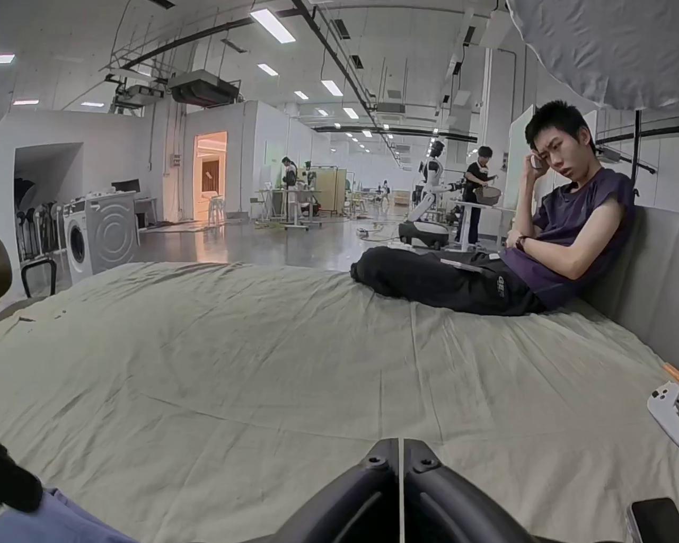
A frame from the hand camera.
Q1. Does the surface at (181, 178) lie beyond 10 metres of the camera? (Y/N)
A1. N

Q2. Camera distance of the surface at (265, 337) (m)? Number only.
A2. 0.57

Q3. What distance is the surface at (452, 242) from the camera at (m)? Number only.
A3. 4.36

Q4. Does the surface at (255, 521) lie farther from the camera than the surface at (250, 134)? (Y/N)
A4. N

Q5. Depth to the surface at (419, 56), please. Measure in m. Number only.
A5. 5.96

Q6. Estimate the camera's range to the surface at (499, 57). Measure in m. Number only.
A6. 4.58

Q7. What is the distance between the surface at (452, 242) and the surface at (265, 337), measured point to point (m)? Number only.
A7. 4.26

